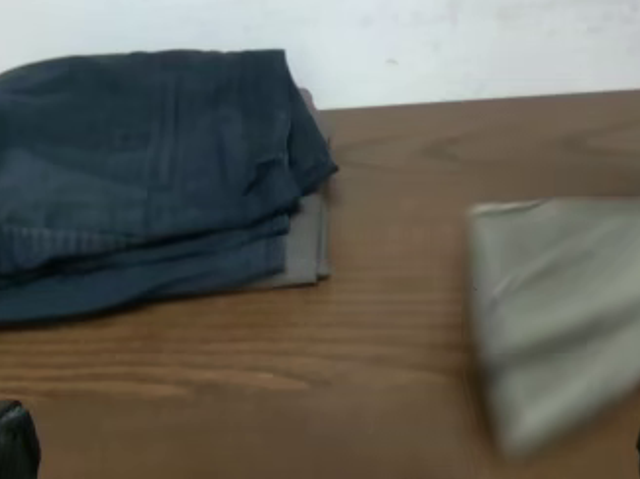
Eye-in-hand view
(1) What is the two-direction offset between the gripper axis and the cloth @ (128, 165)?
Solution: To line the gripper up with the cloth @ (128, 165) in its own frame, it should move 14.1 centimetres to the left and 9.2 centimetres down.
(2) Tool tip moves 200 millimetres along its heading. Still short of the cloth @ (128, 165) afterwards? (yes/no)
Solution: Yes
